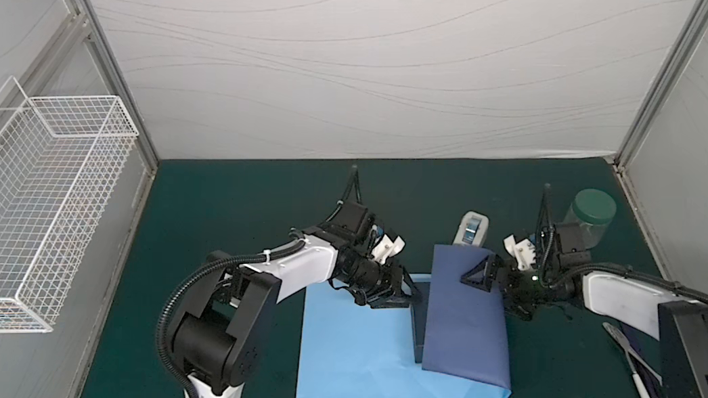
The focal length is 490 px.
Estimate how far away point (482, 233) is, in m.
1.051
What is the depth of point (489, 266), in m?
0.863
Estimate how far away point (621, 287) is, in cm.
63.4
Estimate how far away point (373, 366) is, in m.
0.901
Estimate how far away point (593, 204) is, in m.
1.022
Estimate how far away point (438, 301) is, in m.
0.917
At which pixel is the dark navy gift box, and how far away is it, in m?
(419, 307), 0.913 m
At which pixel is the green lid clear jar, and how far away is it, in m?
(593, 210), 1.009 m
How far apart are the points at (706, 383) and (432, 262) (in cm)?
53.7
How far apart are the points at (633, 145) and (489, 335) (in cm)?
66.5
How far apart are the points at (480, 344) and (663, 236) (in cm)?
59.7
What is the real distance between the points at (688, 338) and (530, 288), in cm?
34.1
